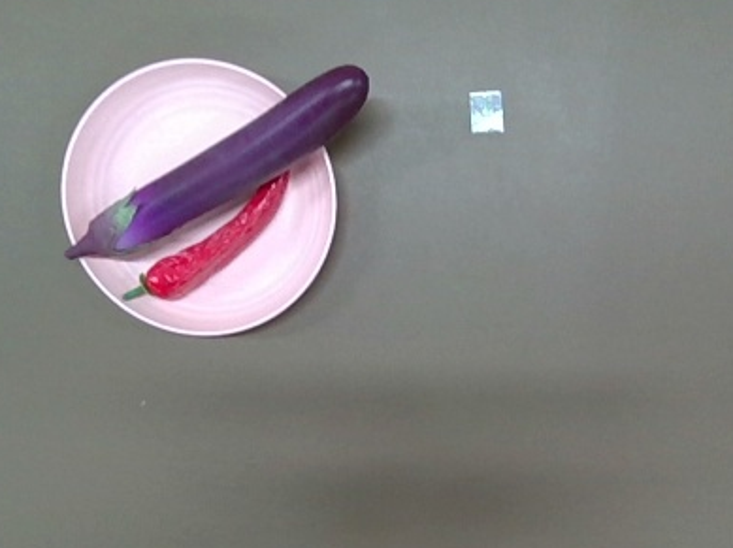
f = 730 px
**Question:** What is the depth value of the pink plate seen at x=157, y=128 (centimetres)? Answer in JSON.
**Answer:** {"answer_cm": 54.2}

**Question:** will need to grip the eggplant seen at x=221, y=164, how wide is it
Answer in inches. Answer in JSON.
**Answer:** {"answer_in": 1.5}

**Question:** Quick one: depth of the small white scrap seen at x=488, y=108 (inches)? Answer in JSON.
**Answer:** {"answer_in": 21.6}

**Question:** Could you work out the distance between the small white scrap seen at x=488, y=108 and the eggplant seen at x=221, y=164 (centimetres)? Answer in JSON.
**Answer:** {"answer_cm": 19.9}

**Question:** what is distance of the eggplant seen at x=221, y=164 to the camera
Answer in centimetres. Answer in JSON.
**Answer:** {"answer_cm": 49.4}

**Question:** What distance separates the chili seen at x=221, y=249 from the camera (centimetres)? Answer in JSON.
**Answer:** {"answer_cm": 53.7}

